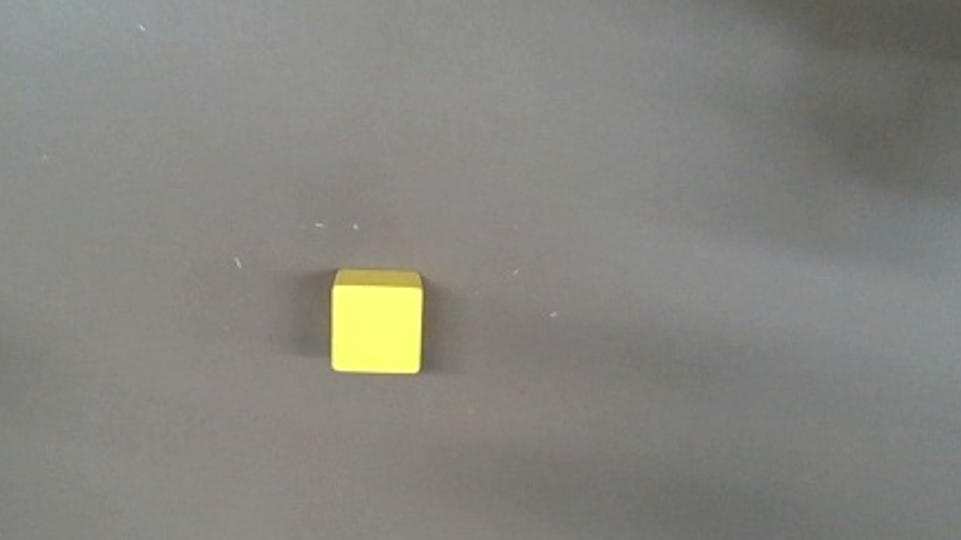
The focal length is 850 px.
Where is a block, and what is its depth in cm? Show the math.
Position in the image: (378, 323)
Edges: (330, 321), (424, 321)
Apparent size = 424 − 330 = 94 px
True size ≈ 5.2 cm
Depth = focal length × true size / apparent size = 850 × 5.2 / 94 = 47.0 cm
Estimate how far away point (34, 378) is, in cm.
53.5
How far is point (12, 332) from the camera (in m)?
0.527
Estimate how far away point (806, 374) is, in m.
0.517
